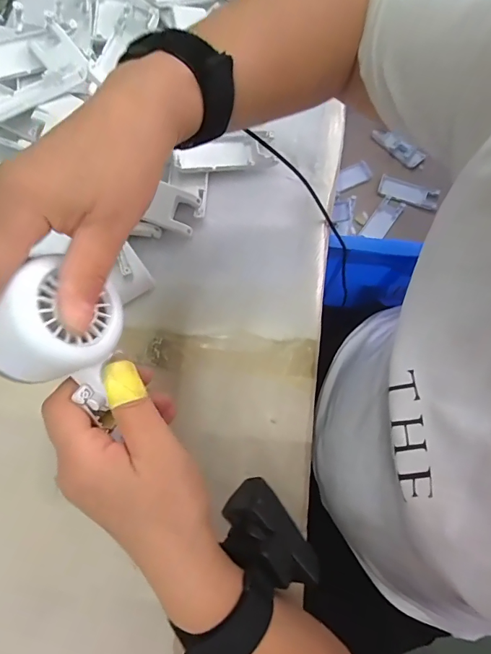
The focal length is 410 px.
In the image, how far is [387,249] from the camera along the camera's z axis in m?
0.46

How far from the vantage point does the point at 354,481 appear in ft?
1.31

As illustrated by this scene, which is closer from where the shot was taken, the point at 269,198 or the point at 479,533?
the point at 479,533

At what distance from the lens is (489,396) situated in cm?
24.5

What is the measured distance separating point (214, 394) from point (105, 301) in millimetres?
162

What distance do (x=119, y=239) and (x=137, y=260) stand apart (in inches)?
6.86

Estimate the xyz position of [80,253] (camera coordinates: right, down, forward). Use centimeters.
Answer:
(-7.7, -3.4, 19.0)

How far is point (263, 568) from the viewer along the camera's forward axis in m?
0.24

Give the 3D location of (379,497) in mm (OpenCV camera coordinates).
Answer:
(124, 158, 377)

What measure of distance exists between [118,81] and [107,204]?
0.216ft

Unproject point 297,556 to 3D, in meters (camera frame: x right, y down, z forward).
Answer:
(0.033, 0.146, 0.259)

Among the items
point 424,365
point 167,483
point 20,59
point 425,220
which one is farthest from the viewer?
point 425,220

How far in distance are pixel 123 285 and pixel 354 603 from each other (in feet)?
1.31

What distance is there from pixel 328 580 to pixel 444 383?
0.29 metres

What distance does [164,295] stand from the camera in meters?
0.37

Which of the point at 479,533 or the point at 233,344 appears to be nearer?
the point at 479,533

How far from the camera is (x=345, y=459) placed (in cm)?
41.0

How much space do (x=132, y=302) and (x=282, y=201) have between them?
179 mm

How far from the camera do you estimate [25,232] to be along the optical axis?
7.13 inches

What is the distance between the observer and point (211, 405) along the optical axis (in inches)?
13.75

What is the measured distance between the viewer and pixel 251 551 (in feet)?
0.80

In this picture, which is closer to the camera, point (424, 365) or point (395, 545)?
point (424, 365)

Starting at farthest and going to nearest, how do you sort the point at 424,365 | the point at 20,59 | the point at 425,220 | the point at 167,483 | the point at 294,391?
1. the point at 425,220
2. the point at 20,59
3. the point at 294,391
4. the point at 424,365
5. the point at 167,483
